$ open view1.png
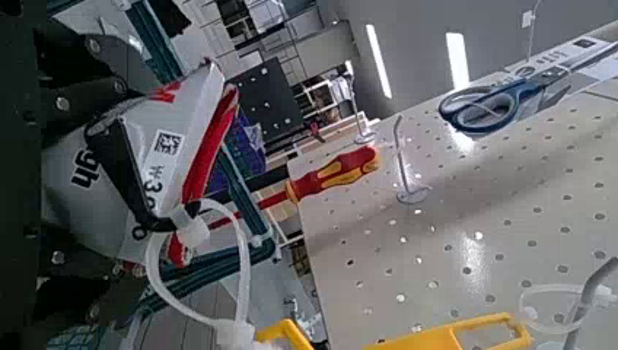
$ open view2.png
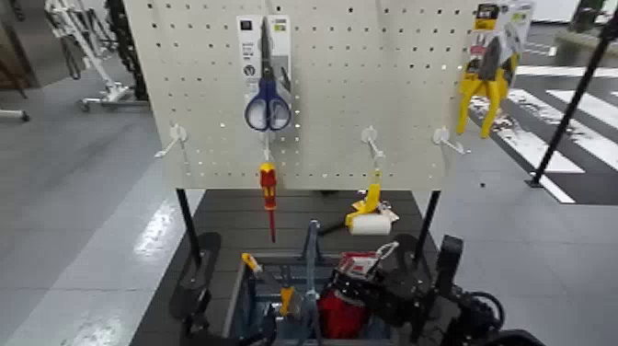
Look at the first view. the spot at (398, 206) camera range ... 353 millimetres
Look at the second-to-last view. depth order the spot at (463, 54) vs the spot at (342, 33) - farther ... the spot at (342, 33)
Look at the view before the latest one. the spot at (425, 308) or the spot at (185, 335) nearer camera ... the spot at (425, 308)
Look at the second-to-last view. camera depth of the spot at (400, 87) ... 4409 millimetres
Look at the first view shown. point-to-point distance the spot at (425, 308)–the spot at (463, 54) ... 3320 millimetres
